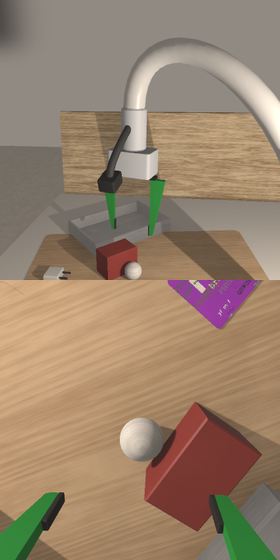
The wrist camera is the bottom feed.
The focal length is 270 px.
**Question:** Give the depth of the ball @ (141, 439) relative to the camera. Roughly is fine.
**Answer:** 196 mm

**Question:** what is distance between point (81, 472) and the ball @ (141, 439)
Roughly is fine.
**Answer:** 78 mm

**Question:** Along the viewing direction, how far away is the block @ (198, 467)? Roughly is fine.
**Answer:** 179 mm

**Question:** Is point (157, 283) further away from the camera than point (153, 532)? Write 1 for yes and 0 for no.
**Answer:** 0

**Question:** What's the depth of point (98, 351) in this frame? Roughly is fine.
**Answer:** 215 mm

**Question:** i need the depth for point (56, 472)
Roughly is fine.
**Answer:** 244 mm

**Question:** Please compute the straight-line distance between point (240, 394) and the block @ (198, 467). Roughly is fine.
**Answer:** 79 mm

